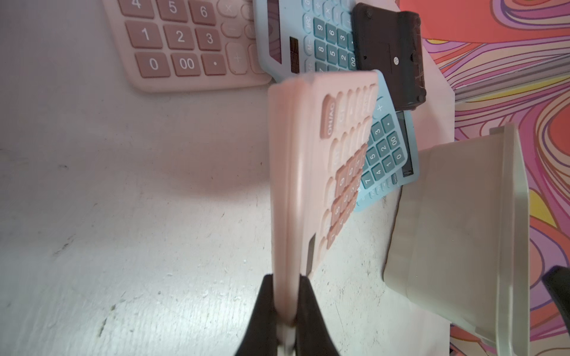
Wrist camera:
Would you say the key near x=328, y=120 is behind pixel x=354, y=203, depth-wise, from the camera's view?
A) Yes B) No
B) No
